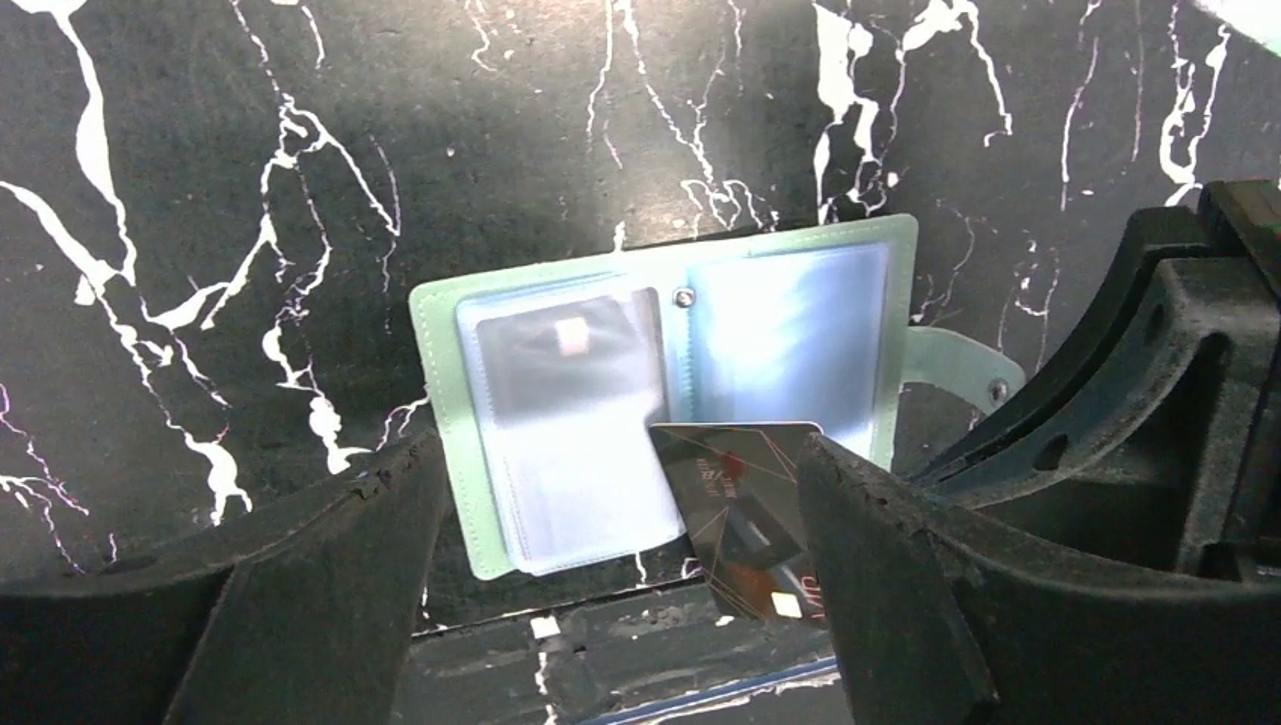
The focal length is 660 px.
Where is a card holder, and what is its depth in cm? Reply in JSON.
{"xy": [562, 340], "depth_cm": 19.0}
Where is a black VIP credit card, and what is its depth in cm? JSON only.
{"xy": [727, 461], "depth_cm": 19.6}
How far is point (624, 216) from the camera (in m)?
0.192
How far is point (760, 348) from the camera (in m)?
0.210
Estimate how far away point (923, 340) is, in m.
0.231
